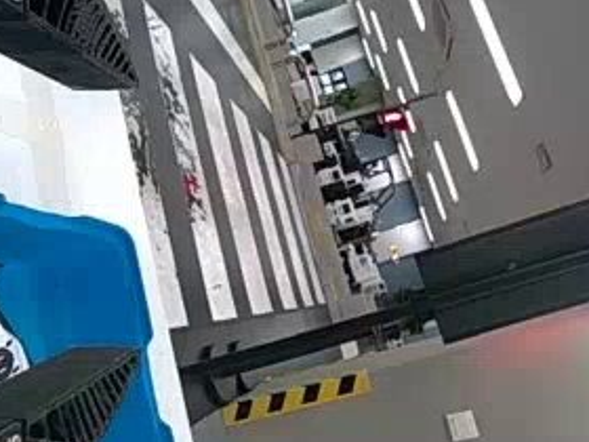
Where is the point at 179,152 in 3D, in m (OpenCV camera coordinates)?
(-0.742, -0.444, 2.974)

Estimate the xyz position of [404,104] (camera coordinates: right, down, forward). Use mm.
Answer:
(1738, -1838, 7119)

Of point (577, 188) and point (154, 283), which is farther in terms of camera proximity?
point (577, 188)

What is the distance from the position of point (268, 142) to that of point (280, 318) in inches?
107.16

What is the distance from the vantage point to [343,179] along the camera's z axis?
767.8cm

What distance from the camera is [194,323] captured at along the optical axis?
2.46m

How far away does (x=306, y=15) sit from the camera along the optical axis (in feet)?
24.52

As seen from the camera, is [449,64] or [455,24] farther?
[449,64]

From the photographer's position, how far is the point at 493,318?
1620 millimetres

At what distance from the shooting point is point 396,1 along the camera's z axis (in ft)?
22.11

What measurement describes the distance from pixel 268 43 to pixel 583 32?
536.5 centimetres

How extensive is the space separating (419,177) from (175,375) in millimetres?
7340

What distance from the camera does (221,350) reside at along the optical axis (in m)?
2.69

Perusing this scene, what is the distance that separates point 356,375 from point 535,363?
84.6 cm

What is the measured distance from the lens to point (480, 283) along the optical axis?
1540mm

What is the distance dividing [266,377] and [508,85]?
3.49 meters

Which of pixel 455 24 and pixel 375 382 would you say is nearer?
pixel 375 382

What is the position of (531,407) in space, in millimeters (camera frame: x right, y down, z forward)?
(1100, 867, 2093)

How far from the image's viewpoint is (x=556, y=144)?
149.87 inches

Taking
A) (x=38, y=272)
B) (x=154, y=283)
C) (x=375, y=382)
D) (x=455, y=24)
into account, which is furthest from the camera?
(x=455, y=24)

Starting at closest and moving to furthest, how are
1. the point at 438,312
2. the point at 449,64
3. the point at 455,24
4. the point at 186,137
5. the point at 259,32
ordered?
the point at 438,312
the point at 186,137
the point at 455,24
the point at 449,64
the point at 259,32

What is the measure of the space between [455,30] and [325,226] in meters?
3.48

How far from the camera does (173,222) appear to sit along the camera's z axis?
8.445 feet
